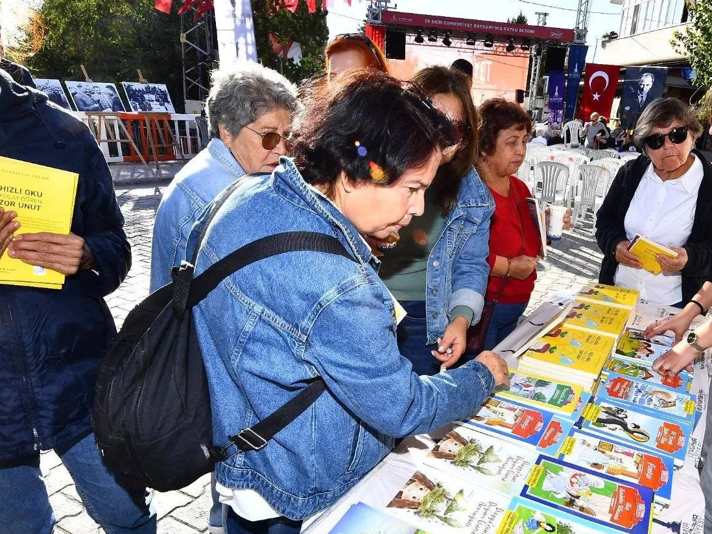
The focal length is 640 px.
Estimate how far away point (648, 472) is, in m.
0.986
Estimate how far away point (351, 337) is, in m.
0.752
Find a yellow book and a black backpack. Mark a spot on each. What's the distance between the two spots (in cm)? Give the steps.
Yellow book: at (31, 207), depth ≈ 98.3 cm
Black backpack: at (176, 376), depth ≈ 89.5 cm
Gap in the image plane ≈ 36.0 cm
Depth gap = 98.3 - 89.5 = 8.8 cm
Straight-line distance = sqrt(gap in the image plane^2 + depth gap^2) = sqrt(36.0^2 + 8.8^2) = 37.1 cm
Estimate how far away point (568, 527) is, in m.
0.866
